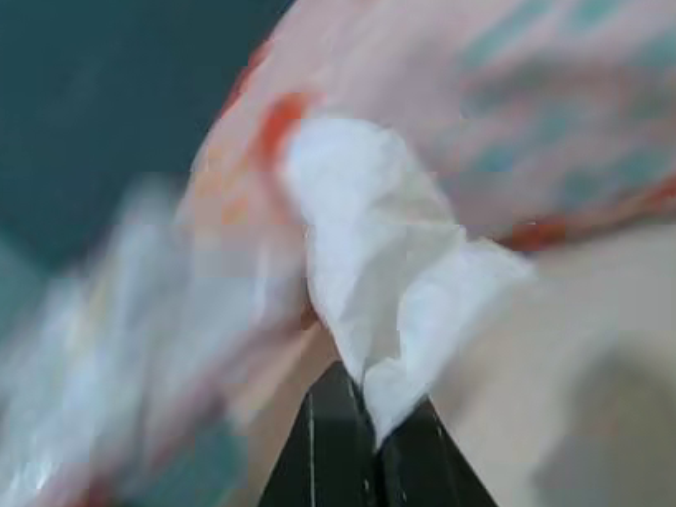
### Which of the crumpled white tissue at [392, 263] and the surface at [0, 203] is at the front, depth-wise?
The crumpled white tissue at [392, 263].

